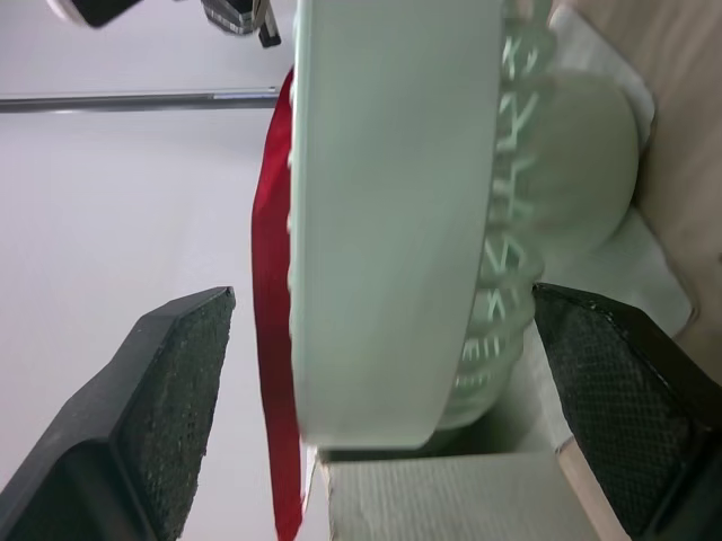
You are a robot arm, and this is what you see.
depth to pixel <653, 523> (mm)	64
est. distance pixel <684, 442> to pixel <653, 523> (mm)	15
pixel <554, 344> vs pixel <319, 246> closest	pixel <319, 246>
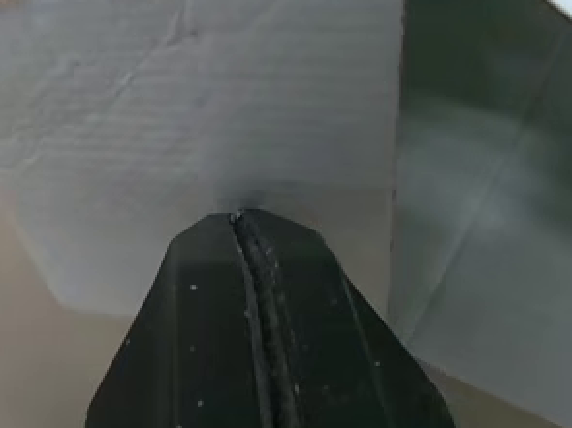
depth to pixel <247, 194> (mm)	96
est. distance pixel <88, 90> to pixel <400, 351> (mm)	44
